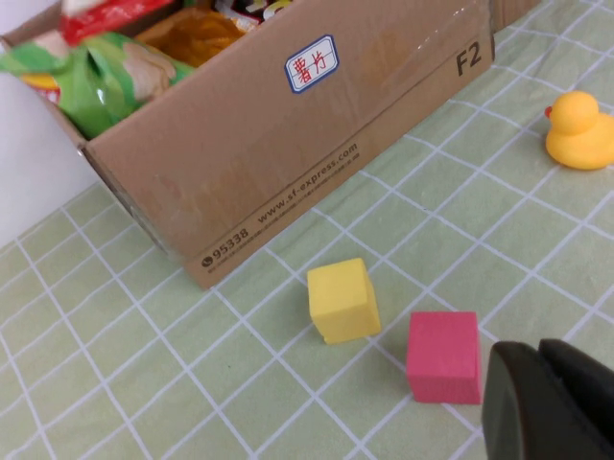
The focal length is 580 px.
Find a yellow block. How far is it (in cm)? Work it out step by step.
Pixel: (343, 311)
Opposite edges: (333, 265), (350, 339)
Span in pixels = sqrt((350 - 333)^2 + (339 - 265)^2) = 76 px
True span ≈ 4.7 cm
Distance = focal length * true span / span in pixels = 580 * 4.7 / 76 = 35.9 cm
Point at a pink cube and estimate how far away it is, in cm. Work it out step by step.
Pixel: (444, 361)
Opposite edges: (443, 311), (443, 402)
Span in pixels = 402 - 311 = 91 px
True span ≈ 4.9 cm
Distance = focal length * true span / span in pixels = 580 * 4.9 / 91 = 31.2 cm
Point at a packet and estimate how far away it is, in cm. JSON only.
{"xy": [101, 80], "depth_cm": 34.8}
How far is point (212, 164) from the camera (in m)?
0.36
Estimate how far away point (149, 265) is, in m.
0.46
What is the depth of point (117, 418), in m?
0.37
